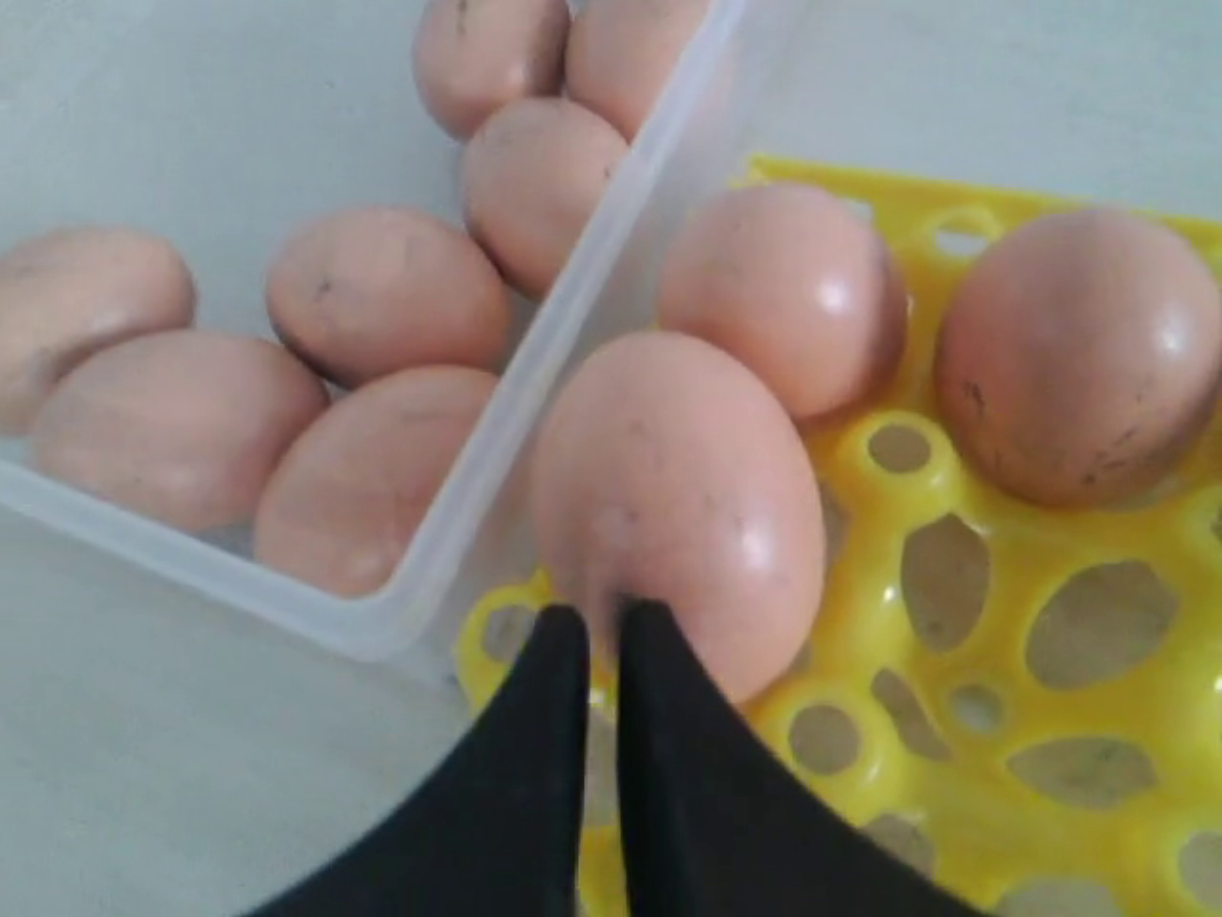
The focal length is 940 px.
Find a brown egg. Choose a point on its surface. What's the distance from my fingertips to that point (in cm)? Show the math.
Where the fingertips would meet: pixel (603, 666), depth ≈ 12.0 cm
Brown egg: pixel (673, 476), depth ≈ 12.5 cm
Forward = object depth - fingertip depth = 12.5 - 12.0 = 0.5 cm
Right of the fingertips ≈ 0.9 cm
Down from the fingertips ≈ -2.4 cm
Straight-line distance = √(forward² + right² + down²) = √(0.5² + 0.9² + (-2.4)²) = 2.6 cm
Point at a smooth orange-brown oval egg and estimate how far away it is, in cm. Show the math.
Pixel: (379, 291)
Edge pixels: (267, 308), (498, 279)
Span in pixels = √((498 - 267)² + (308 - 279)²) = 233 px
Real span ≈ 5.0 cm
Depth = focal length · real span / span in pixels = 940 · 5.0 / 233 = 20.2 cm
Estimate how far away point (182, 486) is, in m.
0.183
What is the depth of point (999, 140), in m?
0.248
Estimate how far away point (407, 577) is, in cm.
14.4
